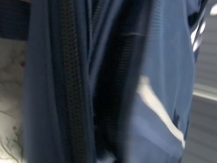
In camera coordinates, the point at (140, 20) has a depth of 9.1 cm.
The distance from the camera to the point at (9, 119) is 12.5 cm.
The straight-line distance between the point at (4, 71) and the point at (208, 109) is 90.3 cm.
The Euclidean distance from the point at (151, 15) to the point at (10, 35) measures 10.1 cm.
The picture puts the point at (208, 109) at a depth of 83.0 cm.
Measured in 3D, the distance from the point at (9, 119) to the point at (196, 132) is 84.7 cm.
